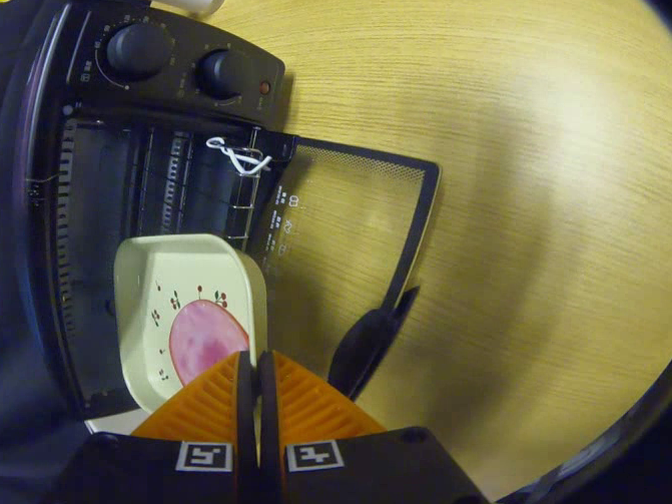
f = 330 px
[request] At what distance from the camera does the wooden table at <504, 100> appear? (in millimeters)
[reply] Approx. 179 mm
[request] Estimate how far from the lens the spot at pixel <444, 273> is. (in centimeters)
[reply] Approx. 22.8 cm
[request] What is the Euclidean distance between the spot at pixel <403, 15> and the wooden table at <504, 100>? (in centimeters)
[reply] Approx. 10.9 cm
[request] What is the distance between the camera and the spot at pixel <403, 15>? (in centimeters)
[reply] Approx. 18.9 cm
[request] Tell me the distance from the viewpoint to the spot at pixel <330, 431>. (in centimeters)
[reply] Approx. 8.8 cm
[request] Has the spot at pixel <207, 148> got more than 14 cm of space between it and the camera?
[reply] Yes
